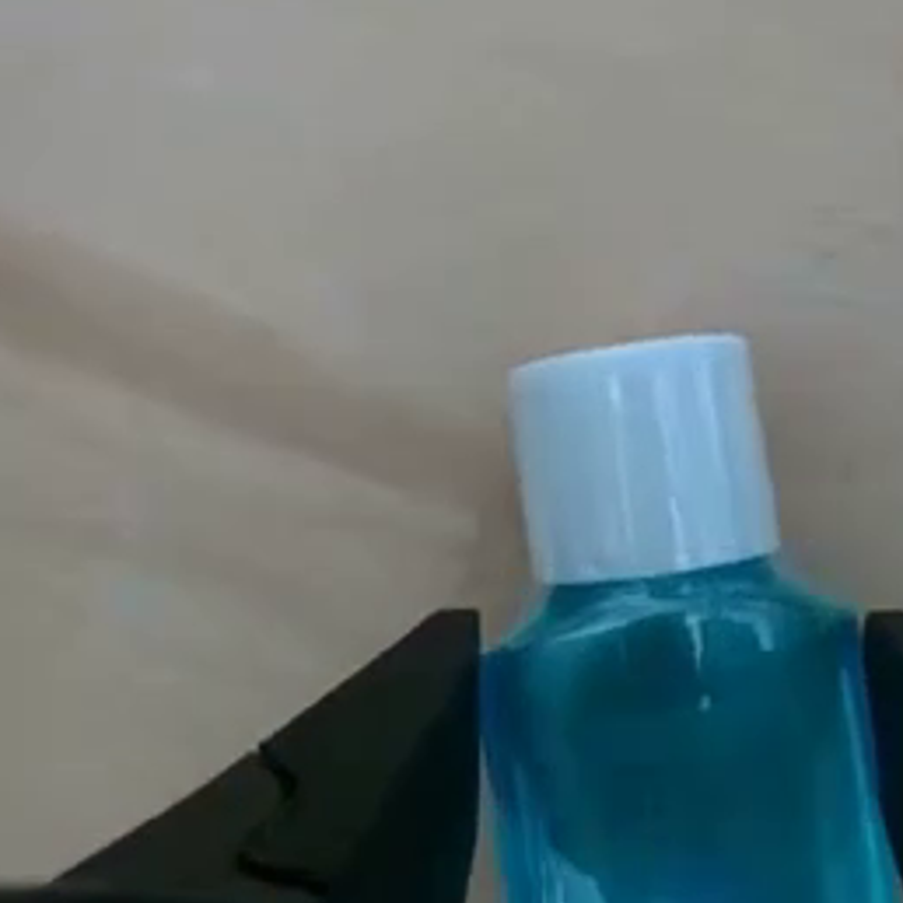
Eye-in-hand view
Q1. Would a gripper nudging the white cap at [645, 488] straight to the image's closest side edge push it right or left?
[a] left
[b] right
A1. [b] right

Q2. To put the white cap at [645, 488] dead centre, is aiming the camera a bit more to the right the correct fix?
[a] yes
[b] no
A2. [a] yes

